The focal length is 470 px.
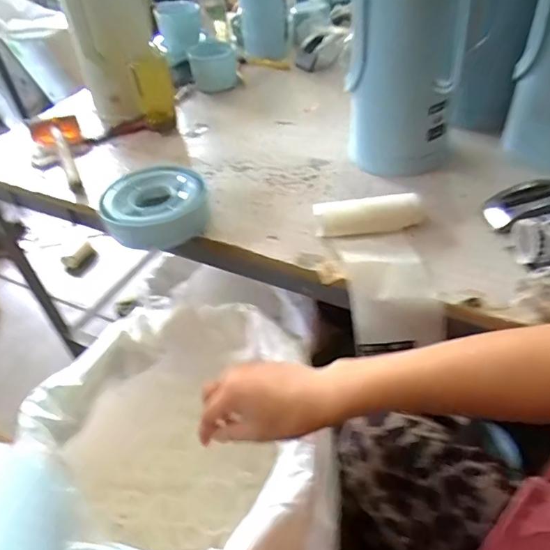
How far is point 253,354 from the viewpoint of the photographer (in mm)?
638

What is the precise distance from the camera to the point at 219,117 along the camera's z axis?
39.36 inches

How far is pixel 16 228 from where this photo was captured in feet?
5.595

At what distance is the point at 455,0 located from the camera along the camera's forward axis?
536 millimetres

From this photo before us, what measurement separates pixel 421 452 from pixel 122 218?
0.464 metres

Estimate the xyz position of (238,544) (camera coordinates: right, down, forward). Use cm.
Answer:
(-3.5, 25.4, 44.8)

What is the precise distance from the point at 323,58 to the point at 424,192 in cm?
53.3

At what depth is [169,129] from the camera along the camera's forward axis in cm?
91.6

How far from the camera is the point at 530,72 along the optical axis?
684 mm

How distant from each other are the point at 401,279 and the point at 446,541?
268 millimetres

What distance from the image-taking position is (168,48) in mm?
1137

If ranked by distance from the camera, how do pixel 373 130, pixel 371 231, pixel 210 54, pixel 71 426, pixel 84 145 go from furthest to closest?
pixel 210 54, pixel 84 145, pixel 373 130, pixel 371 231, pixel 71 426

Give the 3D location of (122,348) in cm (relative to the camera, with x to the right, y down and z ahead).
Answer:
(-19.5, 9.4, 60.6)

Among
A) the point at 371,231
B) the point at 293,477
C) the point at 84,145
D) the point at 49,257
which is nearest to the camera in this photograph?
the point at 293,477

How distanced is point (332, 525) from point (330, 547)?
0.023 m

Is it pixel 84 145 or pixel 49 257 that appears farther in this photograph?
pixel 49 257

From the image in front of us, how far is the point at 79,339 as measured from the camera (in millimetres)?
1168

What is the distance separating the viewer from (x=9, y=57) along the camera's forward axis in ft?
7.049

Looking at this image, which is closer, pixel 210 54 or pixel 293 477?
pixel 293 477

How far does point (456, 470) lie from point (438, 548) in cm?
7.0

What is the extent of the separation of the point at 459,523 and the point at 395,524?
0.061 m

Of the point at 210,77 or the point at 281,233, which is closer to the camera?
the point at 281,233

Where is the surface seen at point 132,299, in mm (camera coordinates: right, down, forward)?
(-415, 71, 1375)
